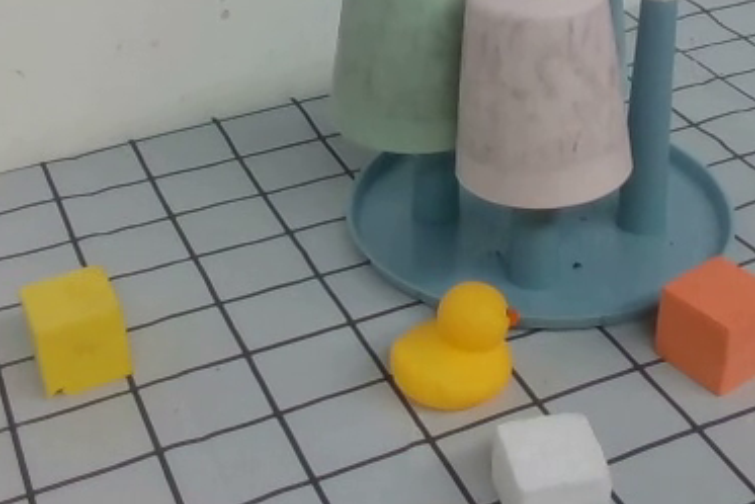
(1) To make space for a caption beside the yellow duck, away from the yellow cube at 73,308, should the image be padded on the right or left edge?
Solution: right
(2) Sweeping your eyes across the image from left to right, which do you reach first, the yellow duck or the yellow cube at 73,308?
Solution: the yellow cube
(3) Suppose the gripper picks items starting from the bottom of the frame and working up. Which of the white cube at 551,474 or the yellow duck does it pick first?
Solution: the white cube
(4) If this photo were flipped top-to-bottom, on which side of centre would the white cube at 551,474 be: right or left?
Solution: right
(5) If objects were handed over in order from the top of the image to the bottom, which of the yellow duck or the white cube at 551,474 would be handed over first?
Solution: the yellow duck
